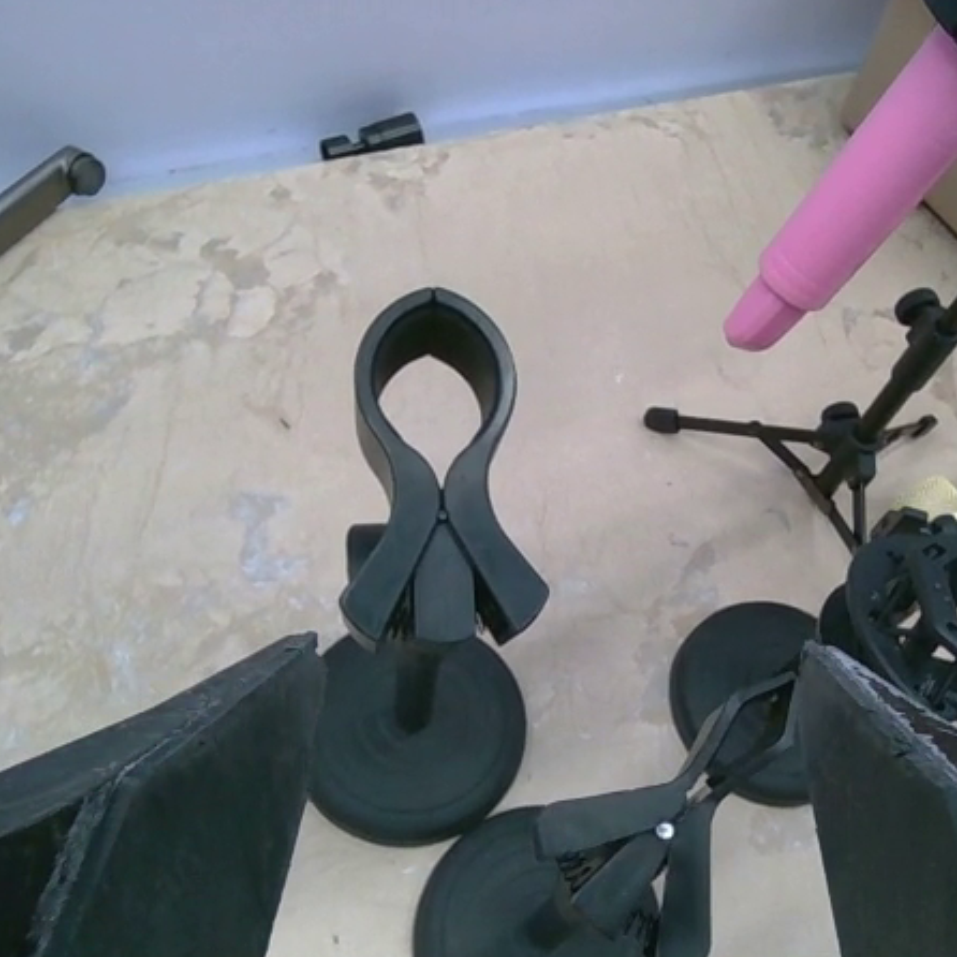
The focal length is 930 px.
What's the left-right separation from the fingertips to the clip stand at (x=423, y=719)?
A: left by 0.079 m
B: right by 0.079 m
A
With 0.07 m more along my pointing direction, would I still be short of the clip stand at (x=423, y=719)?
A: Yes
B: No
A
